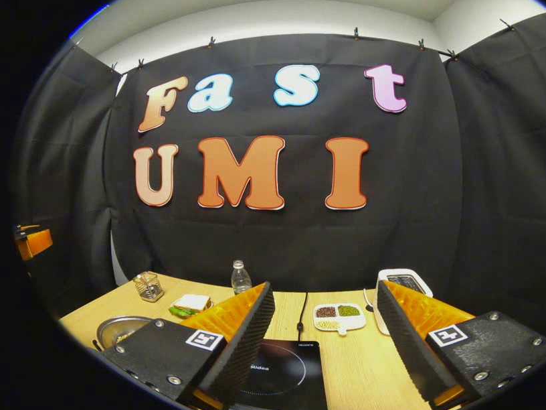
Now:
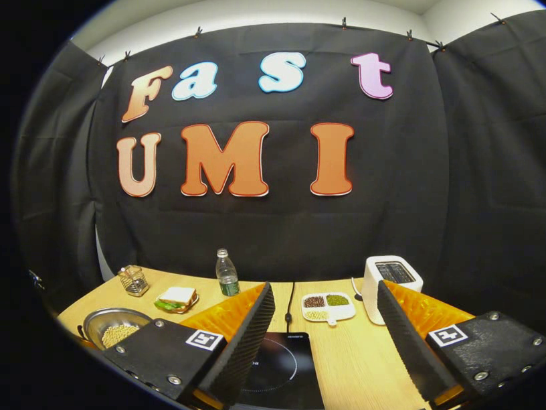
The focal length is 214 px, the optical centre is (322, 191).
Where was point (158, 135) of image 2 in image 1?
[175, 147]
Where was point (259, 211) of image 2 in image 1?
[275, 223]
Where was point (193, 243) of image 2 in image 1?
[210, 253]
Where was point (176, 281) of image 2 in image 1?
[191, 288]
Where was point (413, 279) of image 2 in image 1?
[423, 291]
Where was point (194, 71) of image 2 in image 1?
[209, 83]
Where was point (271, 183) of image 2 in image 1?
[286, 196]
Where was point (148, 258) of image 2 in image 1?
[164, 265]
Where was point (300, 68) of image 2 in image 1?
[315, 81]
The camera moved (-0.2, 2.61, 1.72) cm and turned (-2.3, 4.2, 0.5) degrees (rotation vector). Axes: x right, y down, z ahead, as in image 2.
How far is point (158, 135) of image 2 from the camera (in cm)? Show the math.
Match in image 1: (175, 147)
Lens distortion: too large to triangulate
Estimated depth ≈ 69.2 cm
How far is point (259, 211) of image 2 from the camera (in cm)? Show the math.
Match in image 1: (275, 223)
Lens distortion: too large to triangulate
Estimated depth ≈ 77.7 cm
